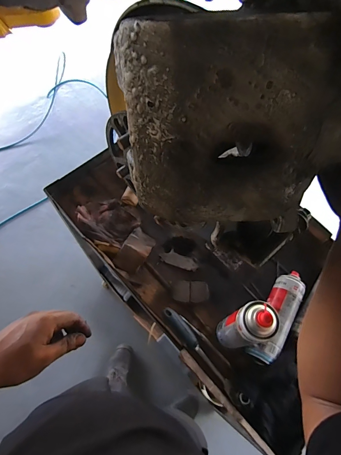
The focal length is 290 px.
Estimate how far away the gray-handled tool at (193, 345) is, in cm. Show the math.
Opposite edges: (162, 312), (228, 383)
Physical size across the line of sight ≈ 20.8 cm
Apparent size = √((228 − 162)² + (383 − 312)²) = 97 px
Depth = focal length × physical size / apparent size = 290 × 20.8 / 97 = 62.2 cm
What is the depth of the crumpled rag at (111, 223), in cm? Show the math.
Opposite edges: (77, 220), (139, 220)
Physical size across the line of sight ≈ 16.0 cm
Apparent size = 139 − 77 = 62 px
Depth = focal length × physical size / apparent size = 290 × 16.0 / 62 = 74.8 cm
